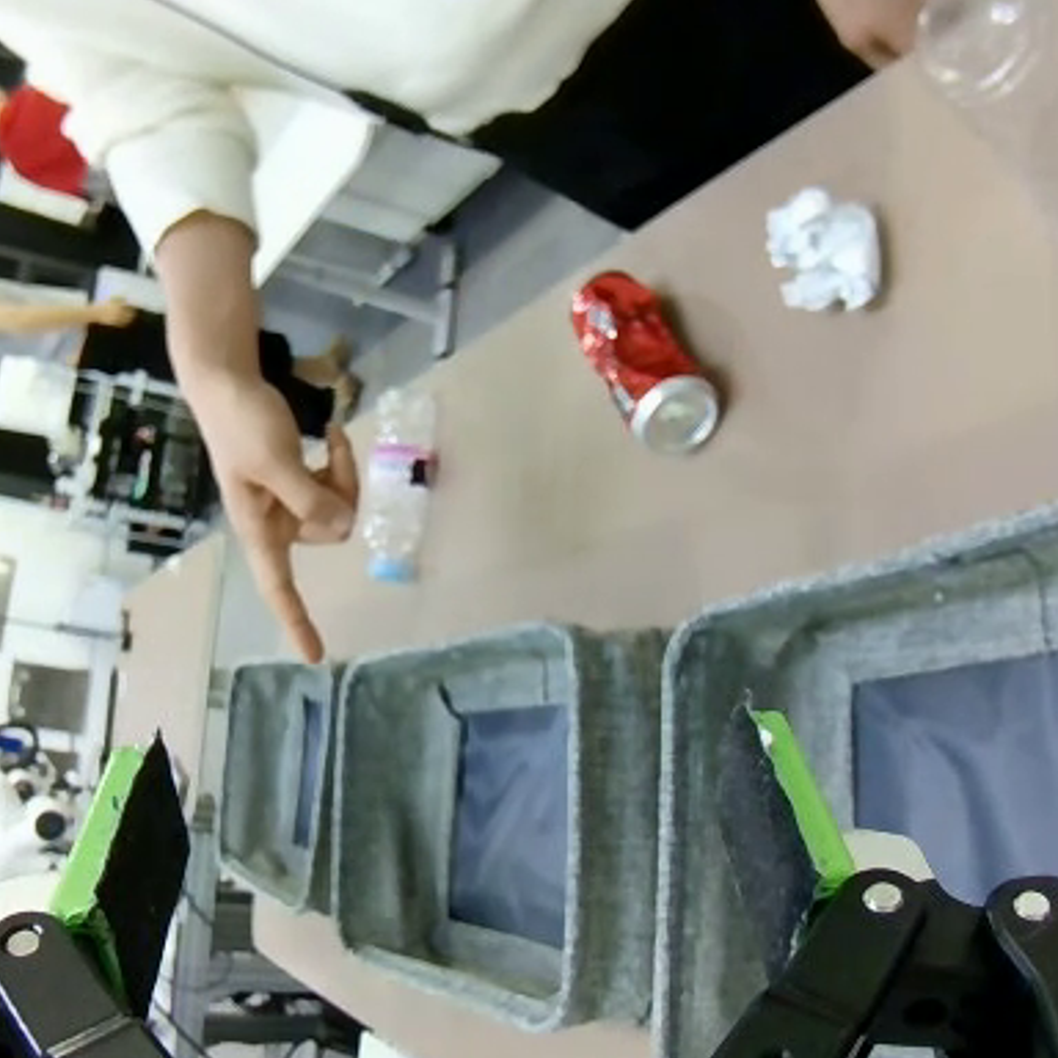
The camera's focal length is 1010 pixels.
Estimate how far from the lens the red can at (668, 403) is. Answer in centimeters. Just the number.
53.1

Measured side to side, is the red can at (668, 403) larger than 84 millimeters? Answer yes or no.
no

